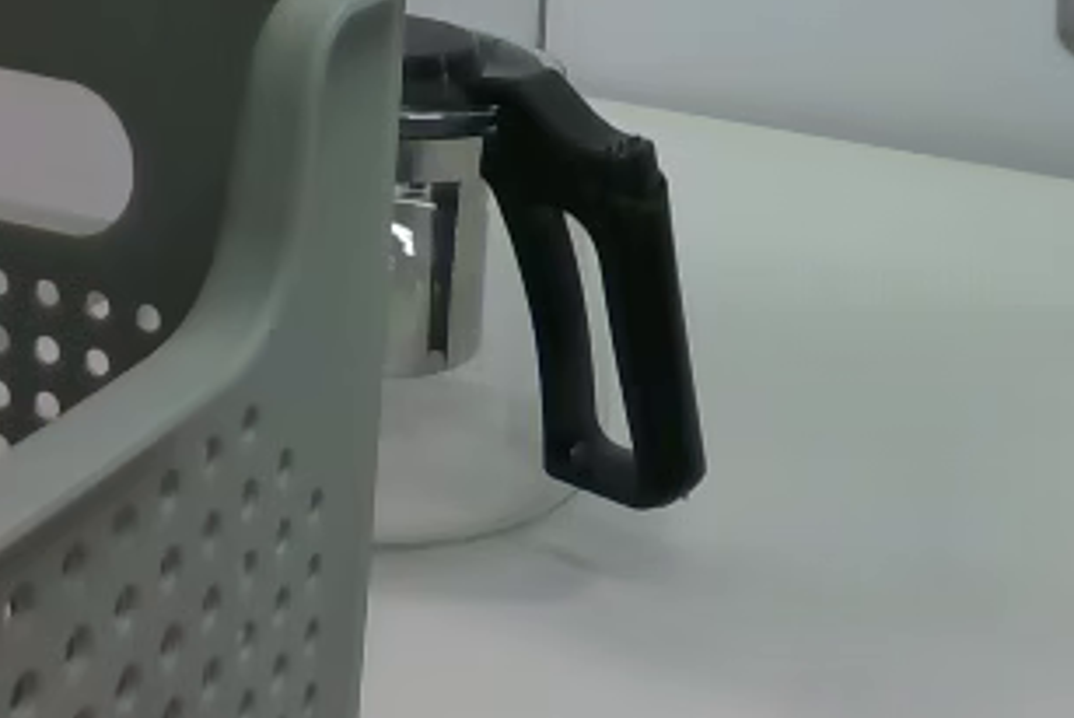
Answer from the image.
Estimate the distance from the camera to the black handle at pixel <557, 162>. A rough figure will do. 497 millimeters
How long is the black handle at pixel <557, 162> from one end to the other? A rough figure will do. 107 millimeters
